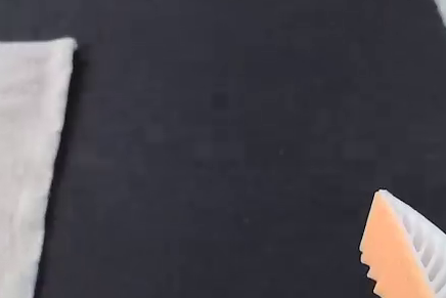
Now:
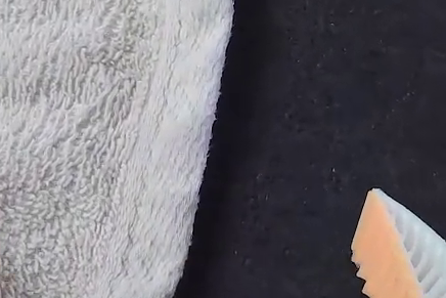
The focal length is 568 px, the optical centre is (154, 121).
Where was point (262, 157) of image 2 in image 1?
[90, 94]
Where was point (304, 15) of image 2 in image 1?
[105, 52]
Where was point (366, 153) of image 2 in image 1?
[128, 89]
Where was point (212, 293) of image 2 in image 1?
[76, 132]
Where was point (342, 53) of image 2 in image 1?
[119, 61]
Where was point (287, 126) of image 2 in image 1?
[99, 84]
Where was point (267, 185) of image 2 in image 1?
[92, 101]
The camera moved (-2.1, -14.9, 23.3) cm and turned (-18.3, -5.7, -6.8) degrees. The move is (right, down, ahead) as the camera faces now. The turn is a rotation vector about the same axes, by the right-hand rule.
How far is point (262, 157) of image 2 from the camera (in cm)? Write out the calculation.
Match in image 1: (90, 94)
Lens distortion: small
With the camera's turn undone = (90, 94) rotated by (18.3, 5.7, 6.8) degrees = (160, -101)
Parallax in y = -101 − 157 = -258 px
Pixels from centre = -101 − 121 = -222 px
Depth = (focal length × move down − pixels from centre × move ahead) ÷ parallax = (568 × (-14.9) − (-222) × 23.3) ÷ (-258) = (-8463.2 − (-5172.6)) ÷ (-258) = -3290.6 ÷ (-258) = 12.8 cm
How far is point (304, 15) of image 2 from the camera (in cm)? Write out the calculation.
Match in image 1: (105, 52)
Lens distortion: too large to triangulate
Depth by eye ≈ 13.6 cm
